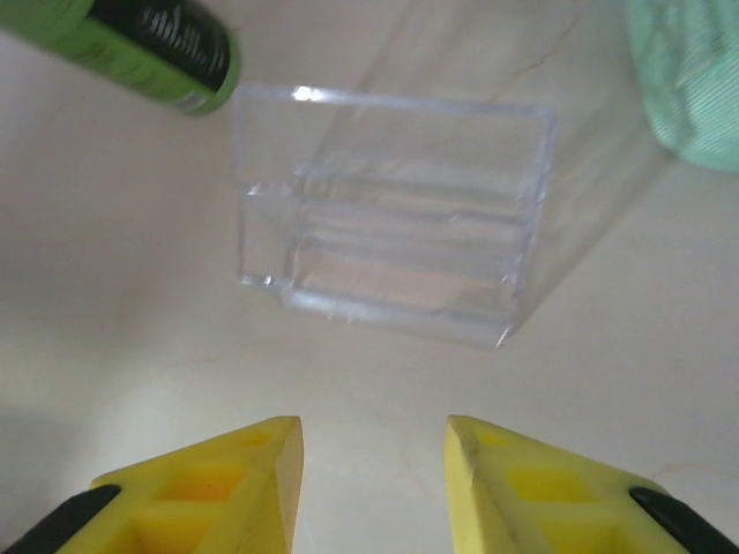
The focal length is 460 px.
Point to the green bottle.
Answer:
(150, 46)

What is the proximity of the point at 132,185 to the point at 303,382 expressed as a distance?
0.446 ft

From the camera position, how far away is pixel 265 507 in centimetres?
6.5

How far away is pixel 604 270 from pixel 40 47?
21.8 cm

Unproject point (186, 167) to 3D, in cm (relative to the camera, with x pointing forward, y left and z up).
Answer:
(22.7, 9.1, 5.5)

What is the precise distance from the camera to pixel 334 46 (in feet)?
0.673

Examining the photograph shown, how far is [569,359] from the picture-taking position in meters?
0.187

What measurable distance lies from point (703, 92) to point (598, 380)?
11.0 cm

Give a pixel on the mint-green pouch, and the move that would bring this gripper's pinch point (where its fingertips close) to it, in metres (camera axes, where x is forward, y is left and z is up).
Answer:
[687, 81], offset (0.043, -0.096, 0.093)

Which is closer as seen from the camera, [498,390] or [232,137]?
[498,390]

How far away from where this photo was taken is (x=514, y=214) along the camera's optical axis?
0.623 ft

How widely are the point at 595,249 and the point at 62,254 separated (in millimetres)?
269

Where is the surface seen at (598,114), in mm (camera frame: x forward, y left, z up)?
(180, -92, 65)

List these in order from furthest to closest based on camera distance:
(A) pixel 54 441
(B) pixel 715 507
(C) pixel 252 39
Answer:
1. (A) pixel 54 441
2. (C) pixel 252 39
3. (B) pixel 715 507

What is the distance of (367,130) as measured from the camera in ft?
0.667

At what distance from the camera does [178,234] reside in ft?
0.755

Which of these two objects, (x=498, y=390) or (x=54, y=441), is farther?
(x=54, y=441)

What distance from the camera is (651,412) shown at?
0.181m

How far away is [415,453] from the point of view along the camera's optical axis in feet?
0.674
